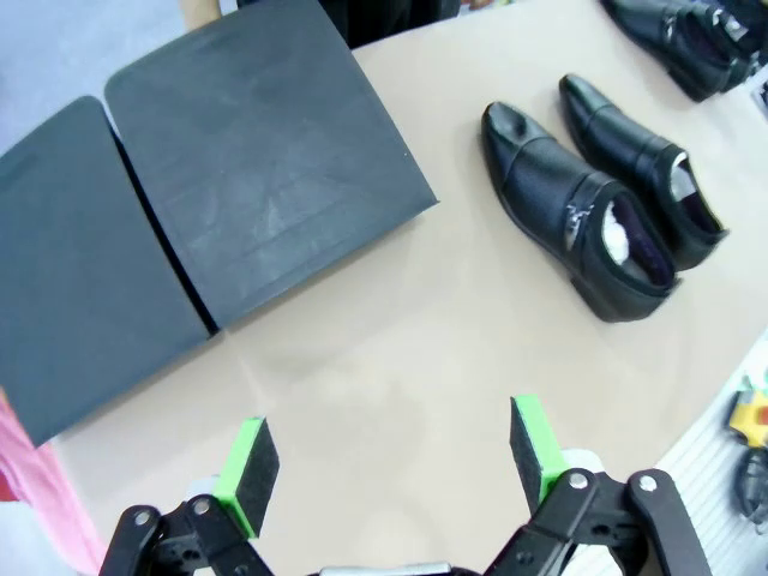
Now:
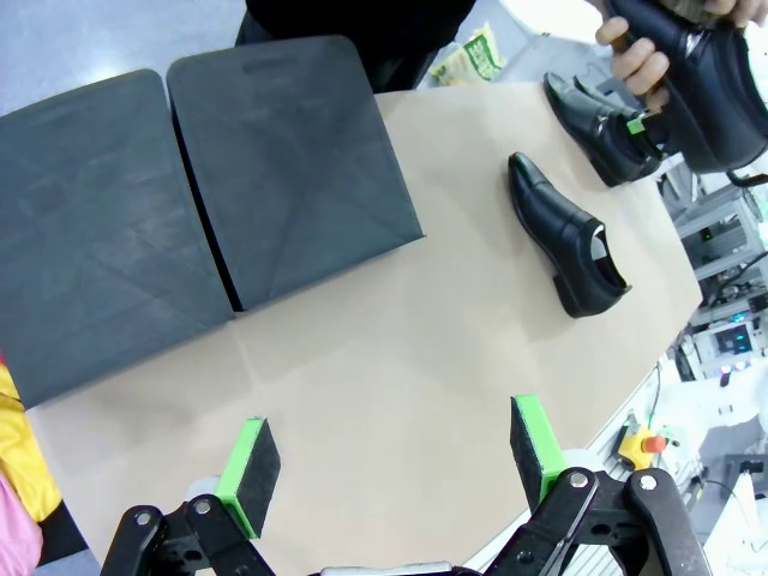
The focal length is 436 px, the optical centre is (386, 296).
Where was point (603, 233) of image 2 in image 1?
[686, 163]
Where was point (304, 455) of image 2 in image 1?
[321, 473]
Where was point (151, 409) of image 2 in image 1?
[160, 433]
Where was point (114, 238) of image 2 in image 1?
[80, 275]
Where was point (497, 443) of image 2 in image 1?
[565, 443]
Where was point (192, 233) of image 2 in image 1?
[152, 254]
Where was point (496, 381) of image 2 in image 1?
[562, 366]
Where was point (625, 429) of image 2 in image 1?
[739, 395]
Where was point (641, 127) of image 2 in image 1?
[716, 23]
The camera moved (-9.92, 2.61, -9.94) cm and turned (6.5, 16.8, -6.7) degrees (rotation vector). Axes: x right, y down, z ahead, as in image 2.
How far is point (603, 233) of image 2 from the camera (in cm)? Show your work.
Match in image 1: (686, 163)
Lens distortion: too large to triangulate
Estimated depth ≈ 57.8 cm
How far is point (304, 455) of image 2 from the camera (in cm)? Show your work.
Match in image 1: (321, 473)
Lens distortion: too large to triangulate
Estimated depth ≈ 41.7 cm
